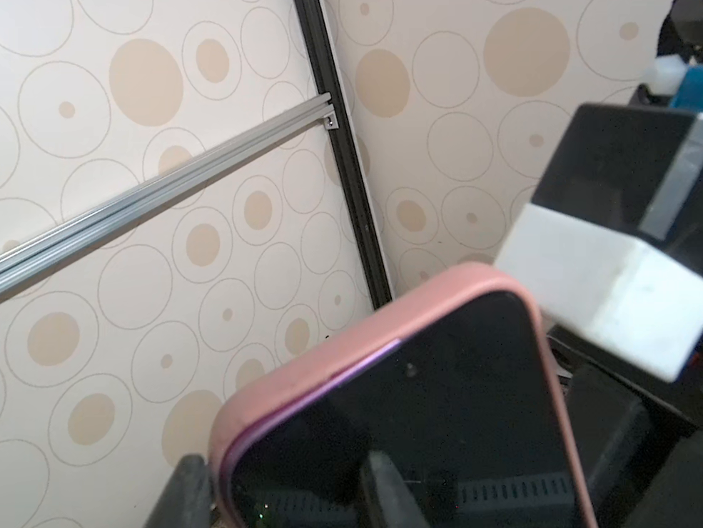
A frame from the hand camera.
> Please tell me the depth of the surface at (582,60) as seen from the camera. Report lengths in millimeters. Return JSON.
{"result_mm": 608}
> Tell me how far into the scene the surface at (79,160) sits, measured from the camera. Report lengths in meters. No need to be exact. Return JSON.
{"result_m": 0.53}
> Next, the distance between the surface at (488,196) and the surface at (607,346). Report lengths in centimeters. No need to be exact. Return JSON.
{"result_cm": 69}
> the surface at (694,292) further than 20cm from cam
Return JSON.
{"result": false}
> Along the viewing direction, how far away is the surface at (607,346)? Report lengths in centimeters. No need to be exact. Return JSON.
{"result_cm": 10}
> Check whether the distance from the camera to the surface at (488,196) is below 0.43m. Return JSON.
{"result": false}
